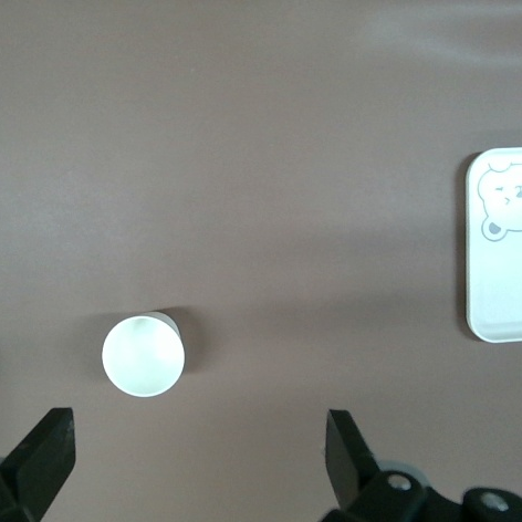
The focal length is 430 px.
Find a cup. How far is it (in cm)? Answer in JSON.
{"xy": [143, 354], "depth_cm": 40.6}
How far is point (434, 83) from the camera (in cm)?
47.7
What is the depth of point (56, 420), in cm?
13.8
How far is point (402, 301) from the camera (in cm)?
49.5
